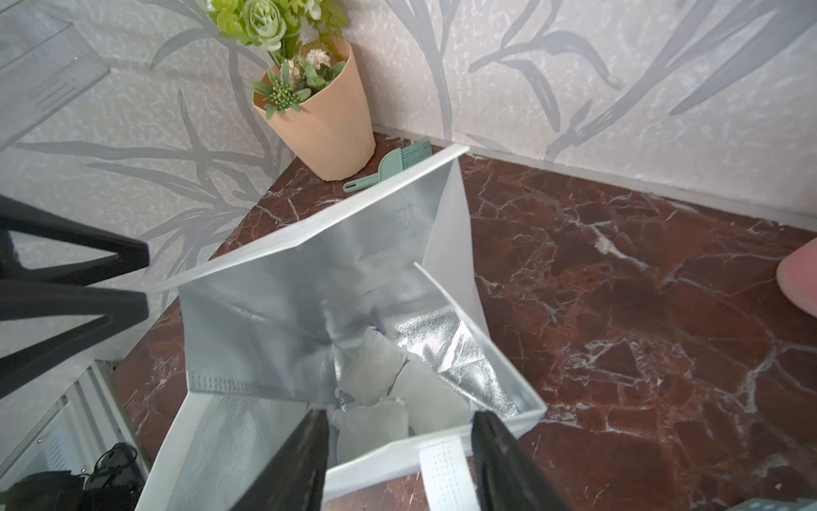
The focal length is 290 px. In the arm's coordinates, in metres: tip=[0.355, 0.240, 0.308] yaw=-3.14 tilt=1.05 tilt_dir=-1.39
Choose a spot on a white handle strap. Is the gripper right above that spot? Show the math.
White handle strap: pixel (446, 473)
Going straight down, the gripper lands at: (433, 431)
Error right in the picture ≈ 0.006 m
Error up in the picture ≈ -0.015 m
Picture right, in the arm's axes = (cos(yaw), sin(yaw)) = (cos(-3.14), sin(-3.14)) = (-1.000, -0.002)
Picture up, in the arm's axes = (-sin(yaw), cos(yaw)) = (0.002, -1.000)
Move = error right × picture right + error up × picture up = 0.006 × (-1.000, -0.002) + (-0.015) × (0.002, -1.000) = (-0.006, 0.015) m
Target = tip + move = (0.355, 0.240) + (-0.006, 0.015) = (0.349, 0.255) m
Length of the move = √((-0.006)² + 0.015²) = 0.016 m
Lined up (within 0.02 m)? 0.016 < 0.02, so yes
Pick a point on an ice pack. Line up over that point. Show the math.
Ice pack: pixel (375, 371)
Going straight down, the gripper lands at: (433, 431)
Error right in the picture ≈ -0.120 m
Error up in the picture ≈ 0.076 m
Picture right, in the arm's axes = (cos(yaw), sin(yaw)) = (cos(-3.14), sin(-3.14)) = (-1.000, -0.002)
Picture up, in the arm's axes = (-sin(yaw), cos(yaw)) = (0.002, -1.000)
Move = error right × picture right + error up × picture up = -0.120 × (-1.000, -0.002) + 0.076 × (0.002, -1.000) = (0.120, -0.076) m
Target = tip + move = (0.355, 0.240) + (0.120, -0.076) = (0.475, 0.164) m
Length of the move = √(0.120² + (-0.076)²) = 0.142 m
Lined up already (within 0.02 m)? 0.142 ≥ 0.02, so no
